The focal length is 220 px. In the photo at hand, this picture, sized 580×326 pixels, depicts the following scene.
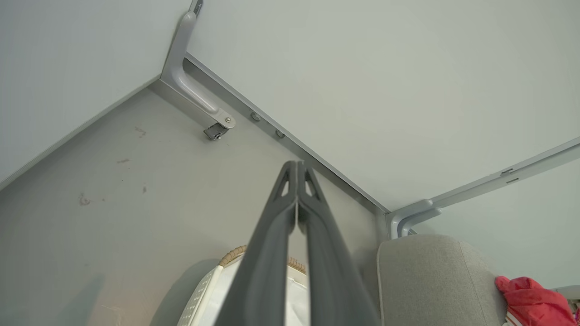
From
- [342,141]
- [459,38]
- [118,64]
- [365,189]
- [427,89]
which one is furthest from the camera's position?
[365,189]

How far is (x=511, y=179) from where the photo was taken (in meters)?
0.675

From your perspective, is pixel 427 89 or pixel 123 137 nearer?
pixel 123 137

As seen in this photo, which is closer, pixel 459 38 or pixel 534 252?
pixel 459 38

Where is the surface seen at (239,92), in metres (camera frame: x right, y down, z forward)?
(-0.152, -0.191, 0.660)

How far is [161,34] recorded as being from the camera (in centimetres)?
39.6

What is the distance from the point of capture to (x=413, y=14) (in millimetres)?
446

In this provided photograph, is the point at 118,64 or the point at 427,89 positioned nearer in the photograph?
the point at 118,64

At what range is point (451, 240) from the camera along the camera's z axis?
1.795ft

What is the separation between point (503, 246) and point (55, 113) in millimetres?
1433

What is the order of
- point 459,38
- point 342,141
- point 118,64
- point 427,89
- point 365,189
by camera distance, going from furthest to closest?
1. point 365,189
2. point 342,141
3. point 427,89
4. point 459,38
5. point 118,64

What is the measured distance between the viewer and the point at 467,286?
0.455 meters

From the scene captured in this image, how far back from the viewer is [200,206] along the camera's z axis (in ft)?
1.667

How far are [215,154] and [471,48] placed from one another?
65.4 centimetres

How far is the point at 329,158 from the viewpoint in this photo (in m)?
0.766

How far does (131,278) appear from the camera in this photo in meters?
0.371

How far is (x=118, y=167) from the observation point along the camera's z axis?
441mm

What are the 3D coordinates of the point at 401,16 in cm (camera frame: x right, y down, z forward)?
(23.2, -29.4, 45.4)

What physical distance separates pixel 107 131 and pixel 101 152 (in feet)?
0.172

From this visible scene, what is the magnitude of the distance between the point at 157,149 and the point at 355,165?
593 millimetres

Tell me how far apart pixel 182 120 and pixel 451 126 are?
73.1 centimetres

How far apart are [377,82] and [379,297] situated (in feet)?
1.834

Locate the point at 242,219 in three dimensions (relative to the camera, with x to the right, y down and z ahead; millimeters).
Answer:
(-121, 161, 559)
